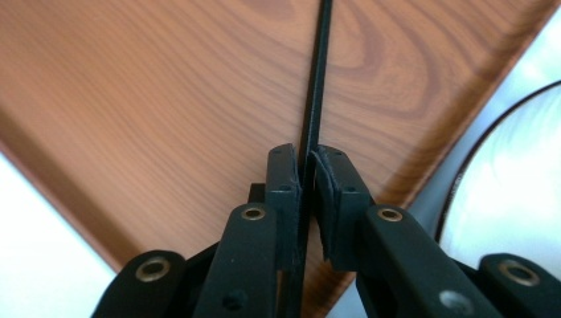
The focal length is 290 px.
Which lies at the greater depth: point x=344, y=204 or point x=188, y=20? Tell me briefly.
Probably point x=188, y=20.

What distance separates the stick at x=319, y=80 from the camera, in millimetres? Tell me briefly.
122 mm from the camera.

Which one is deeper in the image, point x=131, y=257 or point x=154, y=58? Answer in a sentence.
That would be point x=154, y=58.

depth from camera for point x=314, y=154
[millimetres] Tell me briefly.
94 mm from the camera.

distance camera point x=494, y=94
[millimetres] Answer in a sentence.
I'd say 129 mm.

